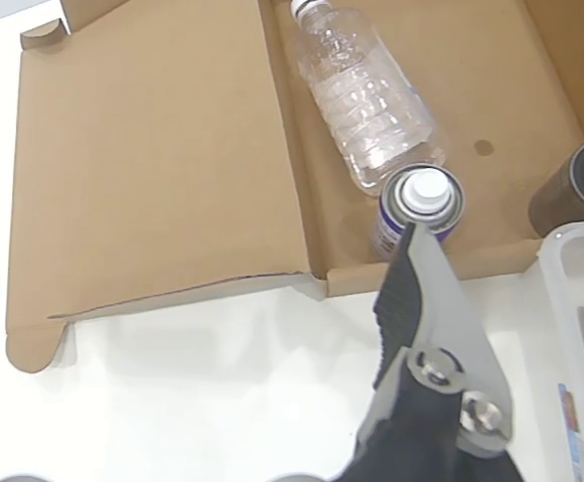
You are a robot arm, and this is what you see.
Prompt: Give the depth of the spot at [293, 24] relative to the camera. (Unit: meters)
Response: 0.449 meters

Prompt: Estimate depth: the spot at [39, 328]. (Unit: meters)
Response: 0.367 meters

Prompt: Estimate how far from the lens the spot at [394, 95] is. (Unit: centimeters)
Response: 36.1 centimeters

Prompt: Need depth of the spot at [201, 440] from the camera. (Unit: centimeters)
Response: 36.0 centimeters

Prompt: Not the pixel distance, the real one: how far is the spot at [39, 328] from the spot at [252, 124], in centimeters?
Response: 23.8 centimeters

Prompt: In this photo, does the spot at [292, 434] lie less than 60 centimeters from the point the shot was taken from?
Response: yes

